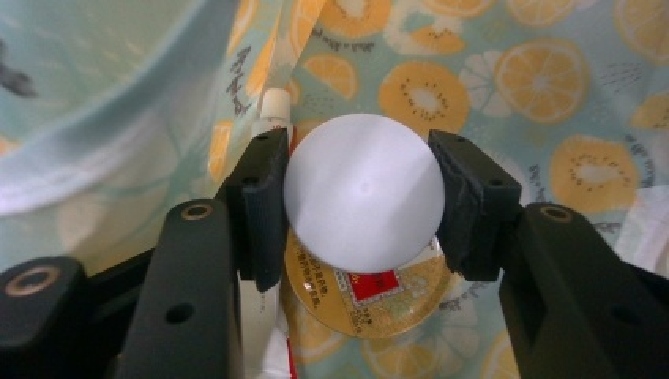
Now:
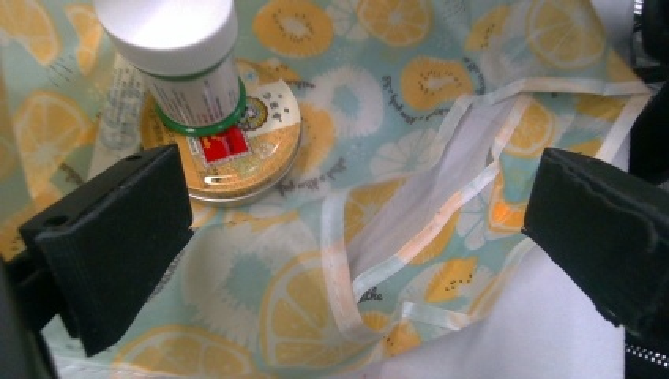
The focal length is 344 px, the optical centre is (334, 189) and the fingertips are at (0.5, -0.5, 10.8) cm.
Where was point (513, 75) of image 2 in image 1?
out of view
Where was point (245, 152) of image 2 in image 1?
[396, 288]
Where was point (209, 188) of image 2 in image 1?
[361, 333]
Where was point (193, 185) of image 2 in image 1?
[345, 330]
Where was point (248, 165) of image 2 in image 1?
[400, 304]
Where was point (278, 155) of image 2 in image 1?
[431, 292]
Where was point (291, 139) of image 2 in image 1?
[443, 271]
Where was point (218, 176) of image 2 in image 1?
[370, 317]
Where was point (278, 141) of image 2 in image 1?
[431, 274]
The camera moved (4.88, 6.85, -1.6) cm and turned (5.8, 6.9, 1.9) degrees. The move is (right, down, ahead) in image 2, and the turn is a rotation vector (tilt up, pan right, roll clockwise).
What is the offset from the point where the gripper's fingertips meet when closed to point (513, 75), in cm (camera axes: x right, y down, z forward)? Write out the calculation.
Match in image 1: out of view, so can't triangulate
Depth by eye ≈ 20.2 cm
Right of the camera = (x - centre x) * depth / focal length = (513 - 334) * 20.2 / 344 = 10.5 cm
Down from the camera = (y - centre y) * depth / focal length = (75 - 189) * 20.2 / 344 = -6.7 cm
From the fingertips = (right, down, depth) - fingertips = (10.5, -6.7, 20.2) - (0.5, -0.5, 10.8) = (10.0, -6.2, 9.4) cm
Between the fingers? no
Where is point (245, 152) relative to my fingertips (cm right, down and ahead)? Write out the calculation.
Match in image 1: (396, 288)
Lens distortion: small
Corrected for the turn = (396, 288) rotated by (-5.8, -6.9, -1.9) degrees = (359, 324)
Shift in y = 324 - 152 = 172 px
Pixels from centre = 324 - 189 = 135 px
Depth = (focal length * move down - pixels from centre * move ahead) / shift = (344 * 6.85 - 135 * (-1.6)) / 172 = (2356.4 - (-216)) / 172 = 2572.4 / 172 = 15.0 cm
Right of the camera = (x - centre x) * depth / focal length = (245 - 334) * 15.0 / 344 = -3.9 cm
Down from the camera = (y - centre y) * depth / focal length = (152 - 189) * 15.0 / 344 = -1.6 cm
From the fingertips = (right, down, depth) - fingertips = (-3.9, -1.6, 15.0) - (0.5, -0.5, 10.8) = (-4.4, -1.1, 4.2) cm
Between the fingers? no
